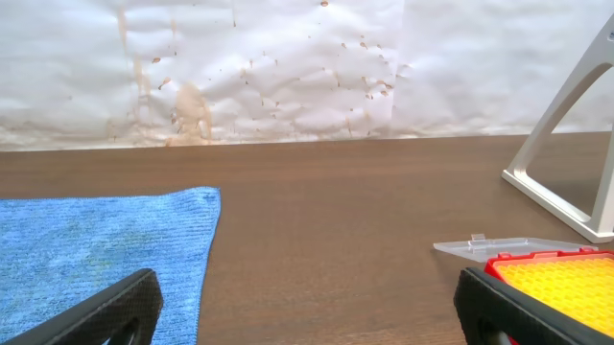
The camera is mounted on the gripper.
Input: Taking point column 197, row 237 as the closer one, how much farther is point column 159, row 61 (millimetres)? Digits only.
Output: 173
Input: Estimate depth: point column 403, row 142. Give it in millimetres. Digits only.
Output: 634
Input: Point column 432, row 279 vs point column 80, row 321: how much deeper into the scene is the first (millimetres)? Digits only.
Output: 254
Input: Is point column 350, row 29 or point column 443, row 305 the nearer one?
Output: point column 443, row 305
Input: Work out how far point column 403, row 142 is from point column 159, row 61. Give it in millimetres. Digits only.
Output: 483
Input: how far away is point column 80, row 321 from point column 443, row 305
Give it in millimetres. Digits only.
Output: 308
